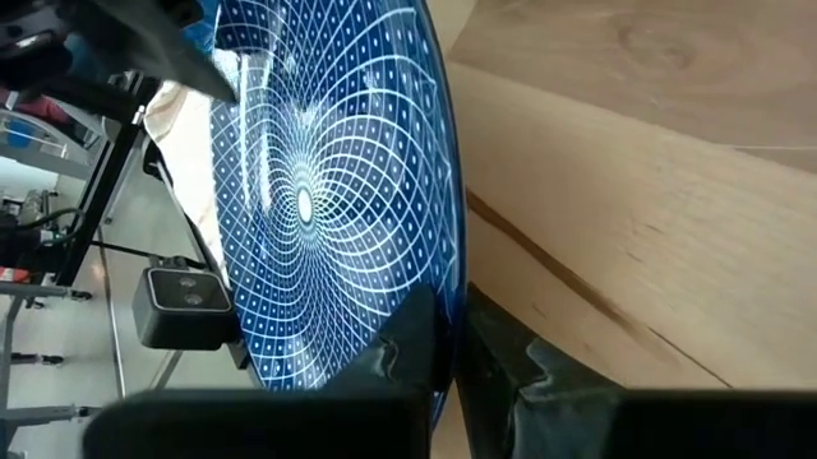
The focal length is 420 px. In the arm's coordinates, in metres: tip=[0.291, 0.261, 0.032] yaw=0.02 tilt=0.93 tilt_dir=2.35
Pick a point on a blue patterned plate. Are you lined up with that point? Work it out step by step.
Blue patterned plate: at (336, 161)
Going straight down, the gripper lands at: (528, 306)
Gap right in the image ~ -0.058 m
Gap up in the image ~ 0.058 m
Image right, in the arm's axes = (cos(yaw), sin(yaw)) = (cos(0.02), sin(0.02)) = (1.000, 0.020)
Image up, in the arm's axes = (-sin(yaw), cos(yaw)) = (-0.020, 1.000)
Move = gap right * image right + gap up * image up = -0.058 * (1.000, 0.020) + 0.058 * (-0.020, 1.000) = (-0.059, 0.057) m
New position = tip + move = (0.291, 0.261) + (-0.059, 0.057) = (0.232, 0.318) m
Distance to move = sqrt((-0.059)**2 + 0.057**2) = 0.082 m
Lined up (within 0.02 m)? 0.082 >= 0.02, so no
